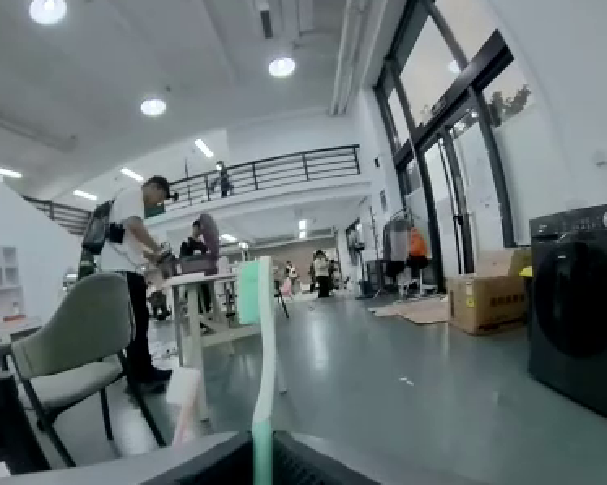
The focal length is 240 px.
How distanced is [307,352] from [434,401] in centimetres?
120.9

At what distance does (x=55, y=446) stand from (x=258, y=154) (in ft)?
22.31

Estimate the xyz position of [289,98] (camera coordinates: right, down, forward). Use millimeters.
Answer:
(-262, -3725, 6264)

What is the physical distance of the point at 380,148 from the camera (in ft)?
17.70

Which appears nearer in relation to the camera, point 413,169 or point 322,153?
point 413,169

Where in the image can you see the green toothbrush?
[262, 381]

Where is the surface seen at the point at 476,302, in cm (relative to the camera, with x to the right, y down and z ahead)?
(150.5, 43.0, 191.7)

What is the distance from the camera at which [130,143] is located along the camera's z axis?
605.7 centimetres

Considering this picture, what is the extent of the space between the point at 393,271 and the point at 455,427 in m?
4.35

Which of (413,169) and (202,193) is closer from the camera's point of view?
(413,169)

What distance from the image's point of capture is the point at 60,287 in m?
3.23

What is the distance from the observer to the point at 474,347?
5.278ft

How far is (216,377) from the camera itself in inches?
63.99

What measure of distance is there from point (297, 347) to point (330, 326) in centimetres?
82.0

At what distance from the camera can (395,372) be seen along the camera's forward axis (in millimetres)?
1445

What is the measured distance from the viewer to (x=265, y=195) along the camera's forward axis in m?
6.08

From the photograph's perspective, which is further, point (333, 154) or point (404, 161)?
point (333, 154)

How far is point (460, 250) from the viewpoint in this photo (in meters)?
3.42
